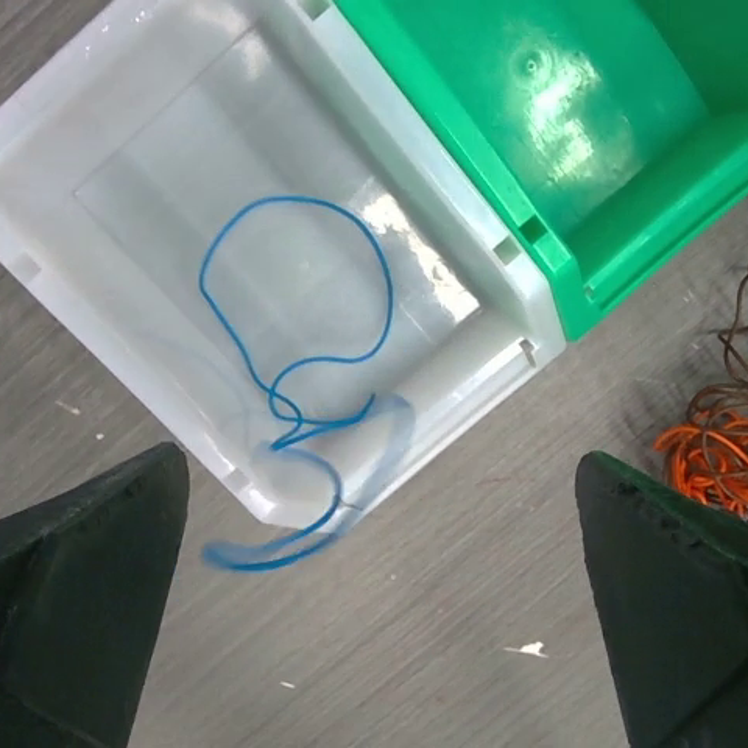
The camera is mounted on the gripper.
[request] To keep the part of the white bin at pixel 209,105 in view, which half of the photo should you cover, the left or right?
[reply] right
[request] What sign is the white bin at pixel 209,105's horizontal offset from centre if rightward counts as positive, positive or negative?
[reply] negative
